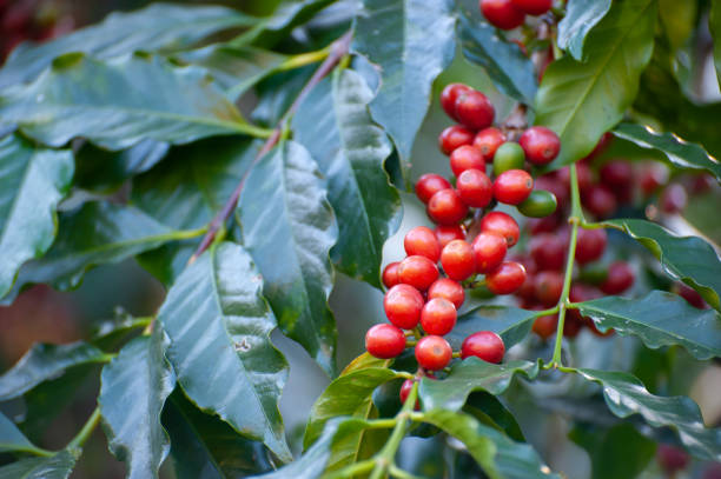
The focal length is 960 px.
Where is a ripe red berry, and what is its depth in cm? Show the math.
Pixel: (447, 207)
Opposite edges: (428, 205), (467, 210)
Size in pixels = sqrt((467 - 428)^2 + (210 - 205)^2) = 39 px
Physical size ≈ 1.4 cm
Distance = focal length * physical size / size in pixels = 960 * 1.4 / 39 = 34.5 cm
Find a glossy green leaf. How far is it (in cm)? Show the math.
Pixel: (292, 245)
Opposite edges: (276, 148), (328, 372)
Size in pixels = sqrt((328 - 276)^2 + (372 - 148)^2) = 230 px
Physical size ≈ 8.5 cm
Distance = focal length * physical size / size in pixels = 960 * 8.5 / 230 = 35.5 cm
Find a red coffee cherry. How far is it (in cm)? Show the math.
Pixel: (403, 306)
Opposite edges: (397, 285), (410, 328)
Size in pixels = sqrt((410 - 397)^2 + (328 - 285)^2) = 45 px
Physical size ≈ 1.5 cm
Distance = focal length * physical size / size in pixels = 960 * 1.5 / 45 = 32.0 cm
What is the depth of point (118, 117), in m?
0.40
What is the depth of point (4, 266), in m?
0.37
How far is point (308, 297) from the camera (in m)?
0.35
